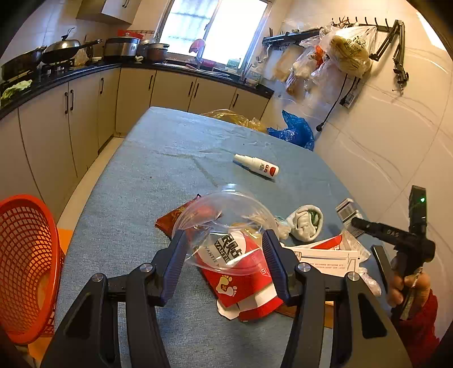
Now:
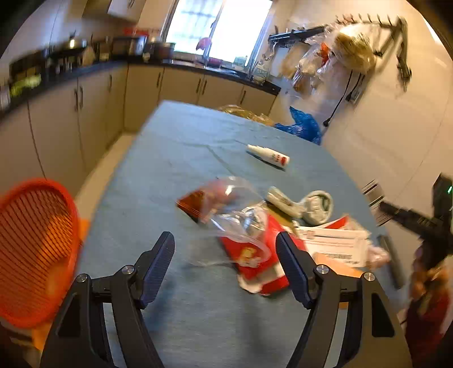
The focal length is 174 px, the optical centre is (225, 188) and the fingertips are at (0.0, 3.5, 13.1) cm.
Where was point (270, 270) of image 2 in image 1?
[250, 299]
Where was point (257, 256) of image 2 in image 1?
[235, 284]
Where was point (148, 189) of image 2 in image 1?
[126, 207]
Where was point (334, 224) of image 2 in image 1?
[323, 244]
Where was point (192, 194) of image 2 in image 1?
[171, 212]
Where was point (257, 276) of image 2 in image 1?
[235, 304]
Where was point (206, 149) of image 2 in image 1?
[191, 160]
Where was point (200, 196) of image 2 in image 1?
[178, 216]
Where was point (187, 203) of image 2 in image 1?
[166, 222]
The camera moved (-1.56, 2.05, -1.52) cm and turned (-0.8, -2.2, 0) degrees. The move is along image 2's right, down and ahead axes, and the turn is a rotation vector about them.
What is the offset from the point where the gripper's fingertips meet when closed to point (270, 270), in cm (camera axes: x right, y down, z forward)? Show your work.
Same point in image 1: (250, 299)
Lens distortion: too large to triangulate
Depth ≈ 15.3 cm
Right of the camera ≈ 4.5 cm
Down from the camera ≈ 8.1 cm
From the fingertips = (right, down, depth) − fingertips = (4.5, 8.1, 15.3) − (0.0, 3.5, 13.1) = (4.5, 4.6, 2.2) cm
Between the fingers? no
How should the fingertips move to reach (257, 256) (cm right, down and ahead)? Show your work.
Same point in image 1: (235, 284)
Lens distortion: too large to triangulate
Depth ≈ 15.8 cm
Right of the camera ≈ 3.1 cm
Down from the camera ≈ 6.6 cm
From the fingertips = (right, down, depth) − fingertips = (3.1, 6.6, 15.8) − (0.0, 3.5, 13.1) = (3.1, 3.1, 2.7) cm
Between the fingers? no
